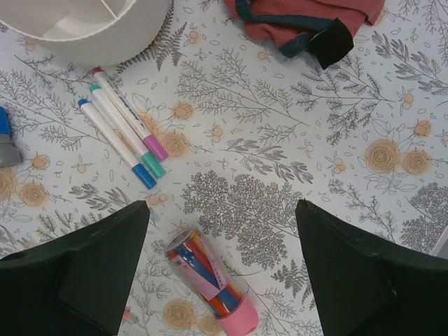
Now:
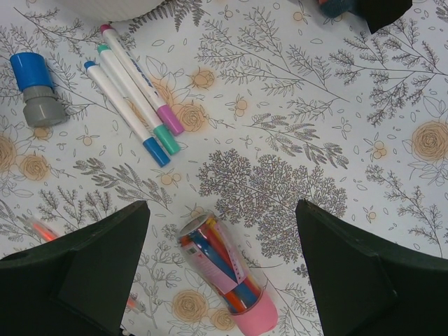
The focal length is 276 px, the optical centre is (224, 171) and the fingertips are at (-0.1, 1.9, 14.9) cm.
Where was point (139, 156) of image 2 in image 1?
[129, 180]
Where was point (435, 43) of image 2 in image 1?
[378, 75]
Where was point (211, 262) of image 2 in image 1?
[196, 272]
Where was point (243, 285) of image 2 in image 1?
[225, 291]
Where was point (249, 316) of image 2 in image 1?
[232, 319]
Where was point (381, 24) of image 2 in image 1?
[332, 61]
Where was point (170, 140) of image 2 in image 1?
[156, 165]
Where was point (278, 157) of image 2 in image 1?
[252, 176]
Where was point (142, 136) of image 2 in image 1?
[131, 162]
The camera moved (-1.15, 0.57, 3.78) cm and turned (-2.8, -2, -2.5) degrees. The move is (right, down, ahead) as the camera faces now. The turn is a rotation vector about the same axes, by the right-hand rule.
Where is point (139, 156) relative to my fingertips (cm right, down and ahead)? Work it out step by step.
In image 1: (129, 180)
Lens distortion: small
Without the rotation = (129, 180) rotated by (2.8, 2, 2.5) degrees = (140, 163)
Shift in y = 163 − 156 = 7 px, too small to triangulate
Depth by eye ≈ 27.9 cm
Right of the camera = (x − centre x) × depth ÷ focal length = (139 − 224) × 27.9 ÷ 276 = -8.6 cm
Down from the camera = (y − centre y) × depth ÷ focal length = (156 − 171) × 27.9 ÷ 276 = -1.5 cm
From the fingertips = (right, down, depth) − fingertips = (-8.6, -1.5, 27.9) − (-0.1, 1.9, 14.9) = (-8.5, -3.4, 13.0) cm
Would the fingertips close on that exact spot? no
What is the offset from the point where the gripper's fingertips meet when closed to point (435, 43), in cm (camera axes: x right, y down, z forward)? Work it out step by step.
In image 1: (378, 75)
Lens distortion: small
Without the rotation = (378, 75) rotated by (2.8, 2, 2.5) degrees = (398, 65)
Shift in x = 398 − 435 = -37 px
Pixels from centre = 398 − 224 = 174 px
Depth = (focal length × move right − pixels from centre × move ahead) ÷ shift = (276 × (-1.15) − 174 × 3.78) ÷ (-37) = (-317.4 − 657.72) ÷ (-37) = -975.12 ÷ (-37) = 26.4 cm
Right of the camera ≈ 20.5 cm
Down from the camera ≈ -12.3 cm
From the fingertips = (right, down, depth) − fingertips = (20.5, -12.3, 26.4) − (-0.1, 1.9, 14.9) = (20.6, -14.2, 11.5) cm
Would the fingertips close on that exact spot? no
